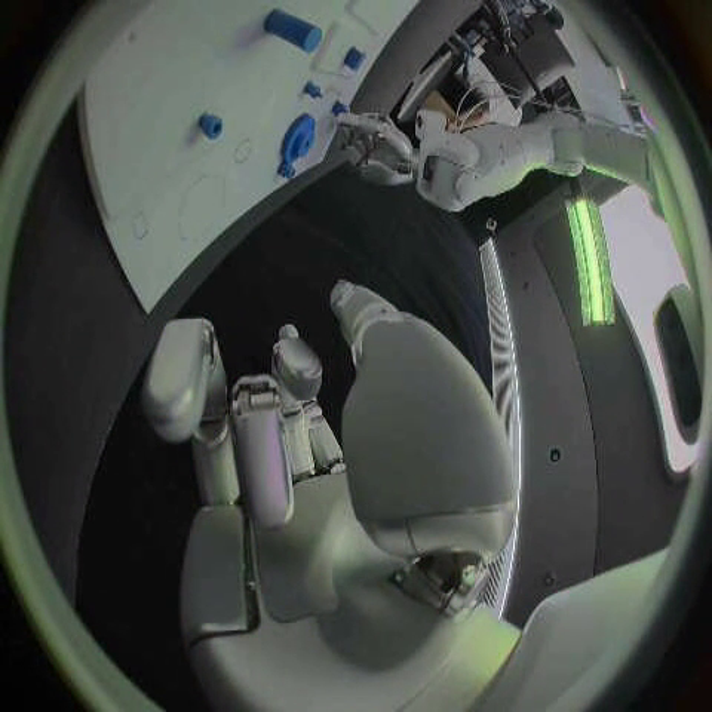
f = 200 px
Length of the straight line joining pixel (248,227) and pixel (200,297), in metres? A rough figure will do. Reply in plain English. Taking depth into account, pixel (248,227) and pixel (200,297) are 0.13 metres apart.
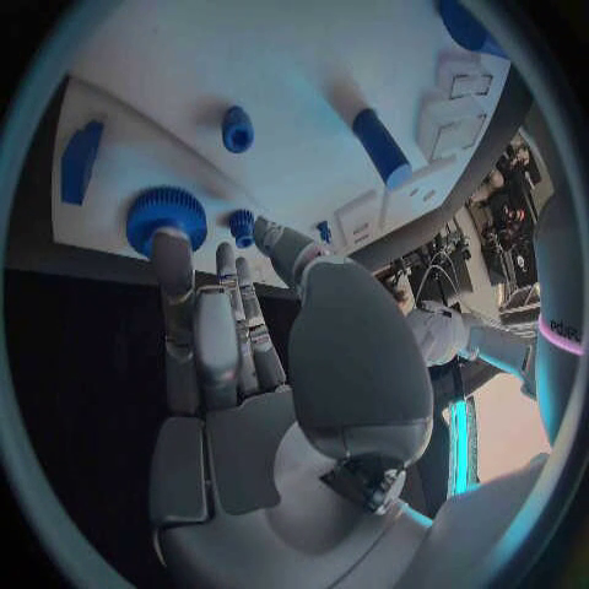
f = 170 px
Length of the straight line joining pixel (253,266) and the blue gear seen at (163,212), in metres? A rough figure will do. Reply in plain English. Taking depth into account, pixel (253,266) and the blue gear seen at (163,212) are 0.15 metres apart.
